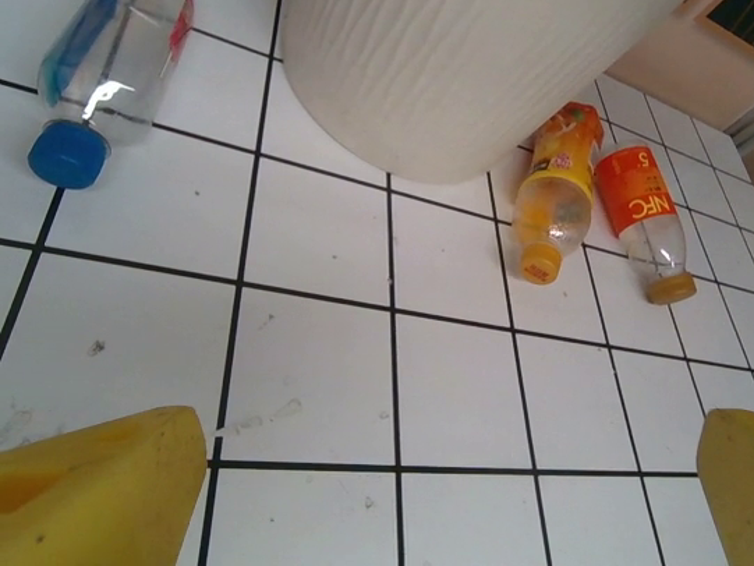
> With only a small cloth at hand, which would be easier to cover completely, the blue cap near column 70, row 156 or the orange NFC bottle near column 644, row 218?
The blue cap
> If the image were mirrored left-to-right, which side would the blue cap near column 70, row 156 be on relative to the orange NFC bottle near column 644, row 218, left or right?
Right
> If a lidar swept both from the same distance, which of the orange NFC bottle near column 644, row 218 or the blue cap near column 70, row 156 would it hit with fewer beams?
The blue cap
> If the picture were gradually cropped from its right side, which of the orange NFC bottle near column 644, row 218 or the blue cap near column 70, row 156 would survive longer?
The blue cap
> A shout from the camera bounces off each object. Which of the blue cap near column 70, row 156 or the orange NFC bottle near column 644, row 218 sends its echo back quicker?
The blue cap
